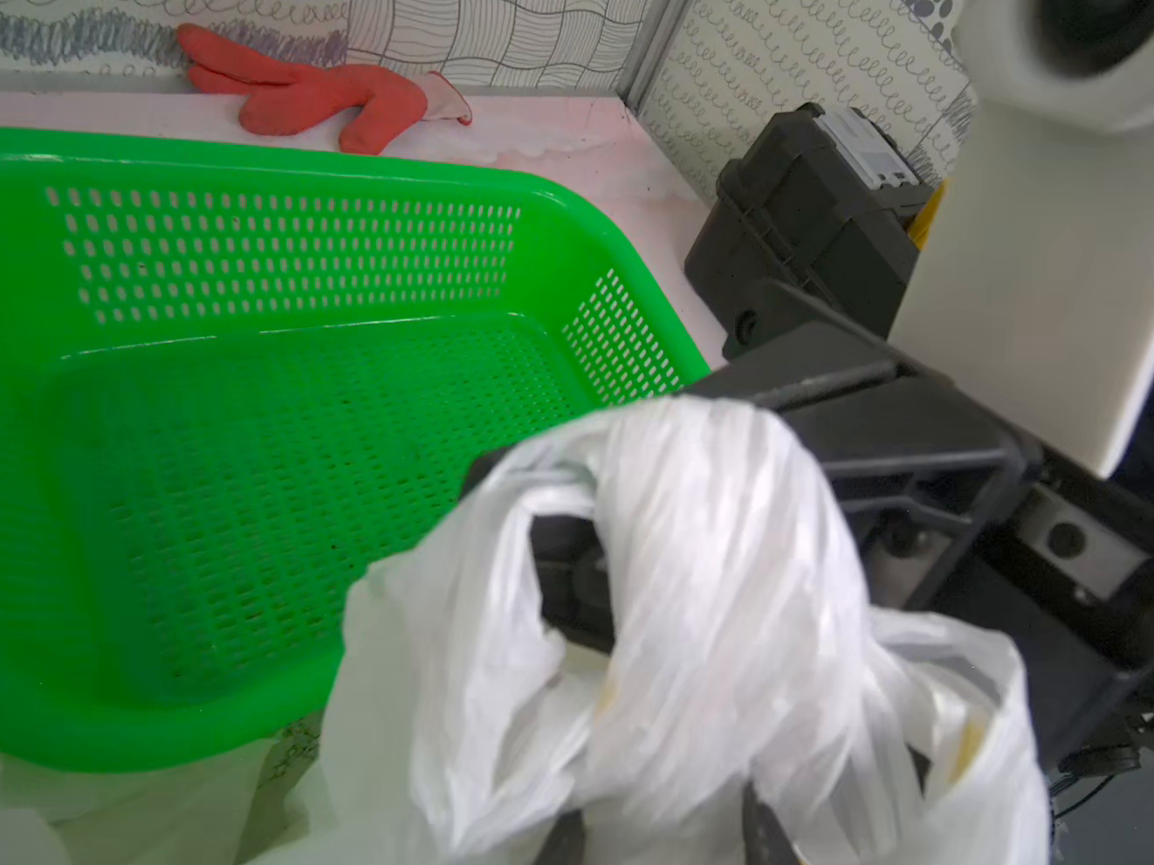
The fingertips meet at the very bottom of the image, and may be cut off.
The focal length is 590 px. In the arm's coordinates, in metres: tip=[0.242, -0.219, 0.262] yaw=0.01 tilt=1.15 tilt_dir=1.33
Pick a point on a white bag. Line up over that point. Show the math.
White bag: at (489, 729)
Where the gripper would land: (666, 841)
Gap right in the image ~ -0.034 m
Gap up in the image ~ 0.008 m
Image right, in the arm's axes = (cos(yaw), sin(yaw)) = (cos(0.01), sin(0.01)) = (1.000, 0.010)
Image up, in the arm's axes = (-sin(yaw), cos(yaw)) = (-0.010, 1.000)
Move = gap right * image right + gap up * image up = -0.034 * (1.000, 0.010) + 0.008 * (-0.010, 1.000) = (-0.034, 0.008) m
New position = tip + move = (0.242, -0.219) + (-0.034, 0.008) = (0.208, -0.211) m
Distance to move = sqrt((-0.034)**2 + 0.008**2) = 0.035 m
Lined up before the move (within 0.02 m)? 0.035 >= 0.02, so no
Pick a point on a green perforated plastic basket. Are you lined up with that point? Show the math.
Green perforated plastic basket: at (192, 361)
Where the gripper would land: (666, 841)
Gap right in the image ~ -0.180 m
Gap up in the image ~ 0.245 m
Image right, in the arm's axes = (cos(yaw), sin(yaw)) = (cos(0.01), sin(0.01)) = (1.000, 0.010)
Image up, in the arm's axes = (-sin(yaw), cos(yaw)) = (-0.010, 1.000)
Move = gap right * image right + gap up * image up = -0.180 * (1.000, 0.010) + 0.245 * (-0.010, 1.000) = (-0.182, 0.243) m
New position = tip + move = (0.242, -0.219) + (-0.182, 0.243) = (0.060, 0.024) m
Distance to move = sqrt((-0.182)**2 + 0.243**2) = 0.304 m
Lined up (within 0.02 m)? 0.304 >= 0.02, so no
